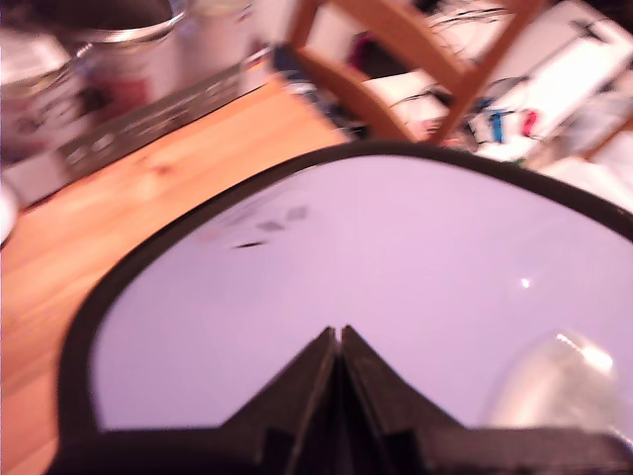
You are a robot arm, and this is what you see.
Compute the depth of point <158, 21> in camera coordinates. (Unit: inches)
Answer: 14.9 inches
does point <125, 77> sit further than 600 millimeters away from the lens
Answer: No
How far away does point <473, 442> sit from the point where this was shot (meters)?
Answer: 0.054 meters
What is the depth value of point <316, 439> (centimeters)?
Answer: 9.3 centimeters
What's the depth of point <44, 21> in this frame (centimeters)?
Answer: 34.4 centimeters
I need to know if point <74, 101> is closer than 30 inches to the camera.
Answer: Yes
